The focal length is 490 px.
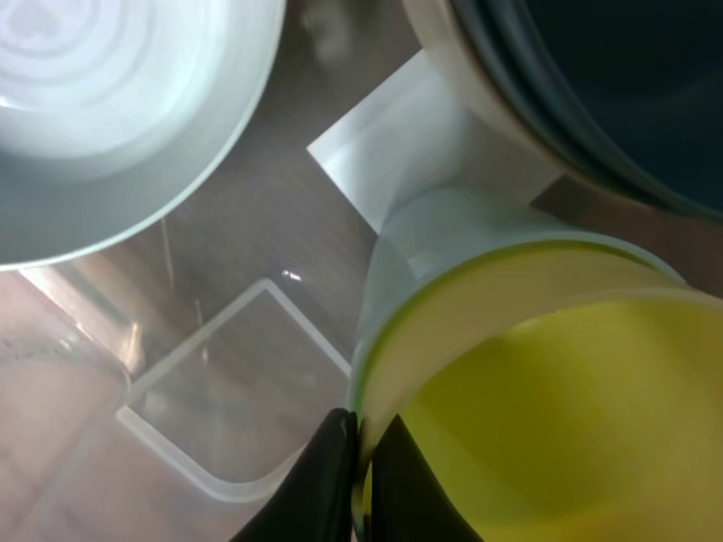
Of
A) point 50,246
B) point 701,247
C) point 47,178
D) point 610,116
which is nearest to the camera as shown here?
point 50,246

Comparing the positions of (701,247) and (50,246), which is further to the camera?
(701,247)

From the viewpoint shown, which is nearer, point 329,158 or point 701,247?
point 329,158

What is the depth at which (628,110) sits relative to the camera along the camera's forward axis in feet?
0.539

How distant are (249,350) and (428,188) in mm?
92

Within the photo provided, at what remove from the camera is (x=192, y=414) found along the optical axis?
0.629 ft

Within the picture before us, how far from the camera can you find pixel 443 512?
62mm

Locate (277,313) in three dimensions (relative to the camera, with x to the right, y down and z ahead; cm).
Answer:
(-3.2, 1.6, 18.7)

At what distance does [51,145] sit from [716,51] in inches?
8.53

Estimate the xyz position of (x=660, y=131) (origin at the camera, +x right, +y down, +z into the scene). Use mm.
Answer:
(99, -46, 160)

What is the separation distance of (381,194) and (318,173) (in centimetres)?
2.5

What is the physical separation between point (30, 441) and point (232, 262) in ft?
0.334

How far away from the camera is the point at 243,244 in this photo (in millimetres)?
177

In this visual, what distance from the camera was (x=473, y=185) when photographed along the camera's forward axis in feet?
0.616

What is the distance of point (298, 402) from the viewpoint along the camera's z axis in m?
0.200

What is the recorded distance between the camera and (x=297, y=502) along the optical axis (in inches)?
2.53

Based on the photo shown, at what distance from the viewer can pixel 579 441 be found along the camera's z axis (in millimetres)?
138

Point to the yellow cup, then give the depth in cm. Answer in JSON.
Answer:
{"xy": [589, 392], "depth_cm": 14.1}
